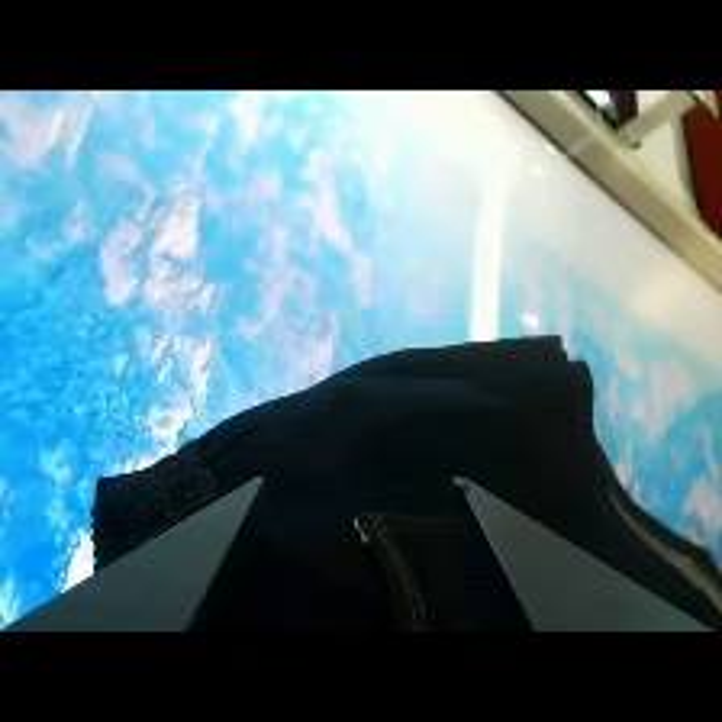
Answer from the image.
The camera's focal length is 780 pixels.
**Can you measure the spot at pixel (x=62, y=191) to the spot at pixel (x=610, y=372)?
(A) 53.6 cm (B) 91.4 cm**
A

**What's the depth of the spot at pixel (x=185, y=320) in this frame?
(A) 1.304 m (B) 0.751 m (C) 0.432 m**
C

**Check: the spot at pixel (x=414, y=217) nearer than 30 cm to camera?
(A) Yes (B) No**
B

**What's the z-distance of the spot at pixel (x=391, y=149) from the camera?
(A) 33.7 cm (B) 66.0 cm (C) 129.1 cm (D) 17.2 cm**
B

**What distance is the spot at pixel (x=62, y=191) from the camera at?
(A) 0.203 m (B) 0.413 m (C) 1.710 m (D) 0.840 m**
B

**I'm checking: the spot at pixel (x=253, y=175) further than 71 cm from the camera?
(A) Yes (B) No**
B

